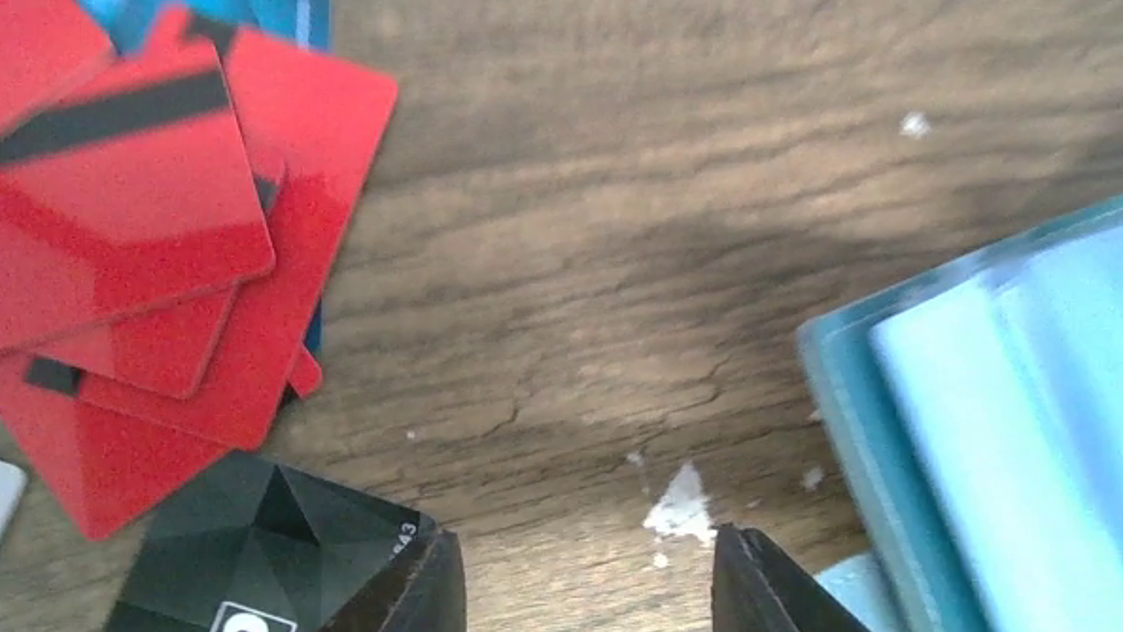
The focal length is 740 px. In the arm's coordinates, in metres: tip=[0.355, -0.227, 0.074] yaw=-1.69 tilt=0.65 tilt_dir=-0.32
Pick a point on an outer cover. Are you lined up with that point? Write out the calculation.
Outer cover: pixel (269, 602)
Where the gripper would land if it went straight down: (546, 529)
Gap right in the image ≈ -0.055 m
Gap up in the image ≈ -0.013 m
Image right, in the arm's axes = (cos(yaw), sin(yaw)) = (cos(-1.69), sin(-1.69)) = (-0.119, -0.993)
Image up, in the arm's axes = (-sin(yaw), cos(yaw)) = (0.993, -0.119)
Move = gap right * image right + gap up * image up = -0.055 * (-0.119, -0.993) + (-0.013) * (0.993, -0.119) = (-0.006, 0.056) m
Target = tip + move = (0.355, -0.227) + (-0.006, 0.056) = (0.349, -0.171) m
Length of the move = sqrt((-0.006)^2 + 0.056^2) = 0.056 m
Lined up (within 0.02 m)? 0.056 >= 0.02, so no
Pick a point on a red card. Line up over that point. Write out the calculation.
Red card: pixel (118, 209)
Where the gripper would land if it went straight down: (546, 529)
Gap right in the image ≈ -0.090 m
Gap up in the image ≈ 0.067 m
Image right, in the arm's axes = (cos(yaw), sin(yaw)) = (cos(-1.69), sin(-1.69)) = (-0.119, -0.993)
Image up, in the arm's axes = (-sin(yaw), cos(yaw)) = (0.993, -0.119)
Move = gap right * image right + gap up * image up = -0.090 * (-0.119, -0.993) + 0.067 * (0.993, -0.119) = (0.077, 0.081) m
Target = tip + move = (0.355, -0.227) + (0.077, 0.081) = (0.432, -0.146) m
Length of the move = sqrt(0.077^2 + 0.081^2) = 0.112 m
Lined up to begin with (within 0.02 m)? 0.112 >= 0.02, so no
